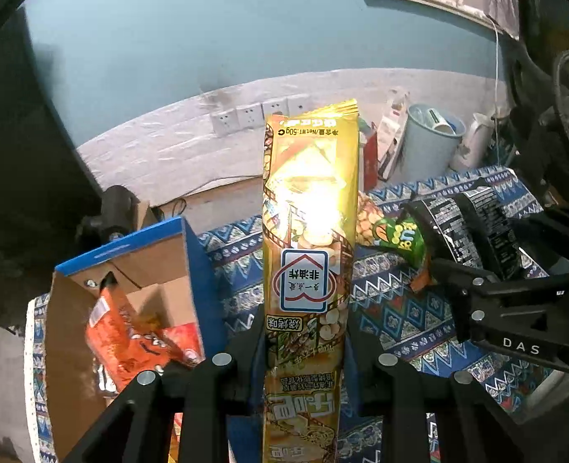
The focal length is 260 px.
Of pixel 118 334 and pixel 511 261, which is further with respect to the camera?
pixel 118 334

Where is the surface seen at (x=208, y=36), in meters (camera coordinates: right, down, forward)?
(-0.224, -0.551, 0.547)

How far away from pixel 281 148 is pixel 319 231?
3.6 centimetres

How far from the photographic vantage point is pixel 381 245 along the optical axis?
0.322 m

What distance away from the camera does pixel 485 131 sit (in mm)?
824

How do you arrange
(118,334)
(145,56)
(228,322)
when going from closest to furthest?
(118,334) → (228,322) → (145,56)

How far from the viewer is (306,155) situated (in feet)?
0.309

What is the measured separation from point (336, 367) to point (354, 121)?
100 millimetres

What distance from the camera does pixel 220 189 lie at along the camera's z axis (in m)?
0.983

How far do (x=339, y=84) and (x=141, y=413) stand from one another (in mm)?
928

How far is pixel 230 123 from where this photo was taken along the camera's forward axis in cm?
79.0

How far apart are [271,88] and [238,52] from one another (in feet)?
0.548

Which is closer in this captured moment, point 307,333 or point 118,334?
point 307,333

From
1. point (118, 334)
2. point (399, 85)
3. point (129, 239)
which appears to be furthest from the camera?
point (399, 85)

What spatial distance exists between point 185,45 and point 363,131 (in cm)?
62.2

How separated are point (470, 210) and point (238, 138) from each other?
2.690 feet

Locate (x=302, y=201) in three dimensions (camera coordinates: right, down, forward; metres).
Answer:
(0.007, -0.011, 0.093)

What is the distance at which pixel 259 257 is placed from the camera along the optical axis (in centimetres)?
34.2

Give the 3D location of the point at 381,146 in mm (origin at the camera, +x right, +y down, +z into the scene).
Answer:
(359, -322, 874)

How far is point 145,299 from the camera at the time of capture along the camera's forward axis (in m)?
0.333

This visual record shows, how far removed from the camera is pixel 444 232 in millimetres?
144

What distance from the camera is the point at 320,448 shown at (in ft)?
0.283

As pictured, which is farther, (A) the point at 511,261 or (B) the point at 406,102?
(B) the point at 406,102
